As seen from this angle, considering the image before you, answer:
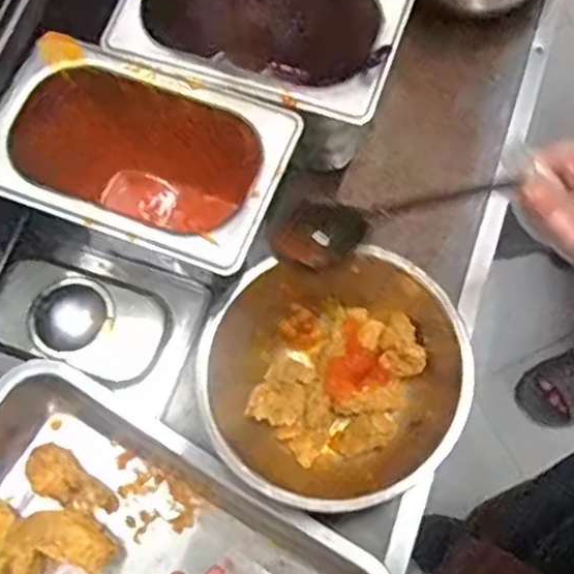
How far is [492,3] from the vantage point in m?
0.603

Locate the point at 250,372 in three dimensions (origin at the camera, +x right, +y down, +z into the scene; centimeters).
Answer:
(-2.5, 6.1, 52.5)

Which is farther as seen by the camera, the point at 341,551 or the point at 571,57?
the point at 571,57

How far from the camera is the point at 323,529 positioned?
453 millimetres

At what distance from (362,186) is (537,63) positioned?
18.1 centimetres

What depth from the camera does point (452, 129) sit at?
1.938 feet

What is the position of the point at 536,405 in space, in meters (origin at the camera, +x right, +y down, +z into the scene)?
(0.446, 0.213, 1.268)

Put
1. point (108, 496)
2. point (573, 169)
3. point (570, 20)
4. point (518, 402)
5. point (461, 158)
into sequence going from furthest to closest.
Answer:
point (570, 20), point (518, 402), point (461, 158), point (108, 496), point (573, 169)

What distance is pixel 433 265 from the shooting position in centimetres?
58.0

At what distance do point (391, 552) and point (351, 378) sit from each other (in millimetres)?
123

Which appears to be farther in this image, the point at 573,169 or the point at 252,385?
the point at 252,385

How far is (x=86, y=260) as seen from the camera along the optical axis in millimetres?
577

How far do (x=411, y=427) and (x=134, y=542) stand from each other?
8.06 inches

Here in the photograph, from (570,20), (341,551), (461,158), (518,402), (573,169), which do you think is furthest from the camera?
(570,20)

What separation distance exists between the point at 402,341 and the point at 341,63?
0.705 ft

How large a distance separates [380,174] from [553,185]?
0.722ft

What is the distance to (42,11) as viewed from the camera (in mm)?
540

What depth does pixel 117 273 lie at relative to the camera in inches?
22.57

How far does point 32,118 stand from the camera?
0.551 m

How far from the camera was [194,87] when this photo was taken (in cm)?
46.2

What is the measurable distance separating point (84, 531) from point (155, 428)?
0.081 meters

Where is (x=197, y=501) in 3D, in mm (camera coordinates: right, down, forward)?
(-62, 149, 512)

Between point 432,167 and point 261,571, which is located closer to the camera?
point 261,571
